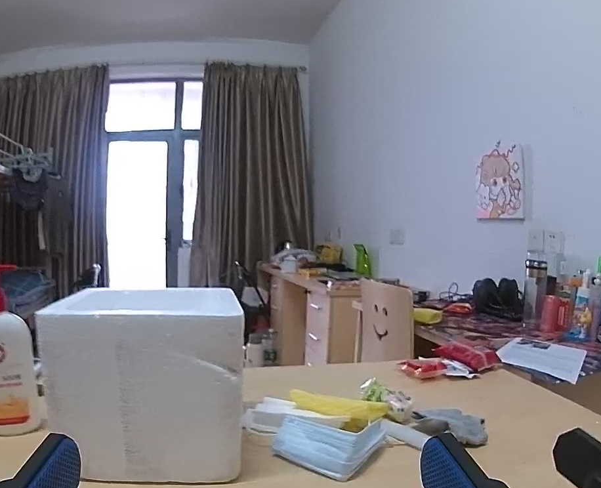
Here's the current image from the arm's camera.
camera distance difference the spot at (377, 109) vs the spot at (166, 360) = 7.3 ft
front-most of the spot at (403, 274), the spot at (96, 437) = the spot at (96, 437)
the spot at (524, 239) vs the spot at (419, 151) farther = the spot at (419, 151)
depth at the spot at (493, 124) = 4.9 ft
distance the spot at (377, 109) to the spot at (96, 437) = 8.5 ft
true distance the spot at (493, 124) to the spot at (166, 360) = 5.3 ft
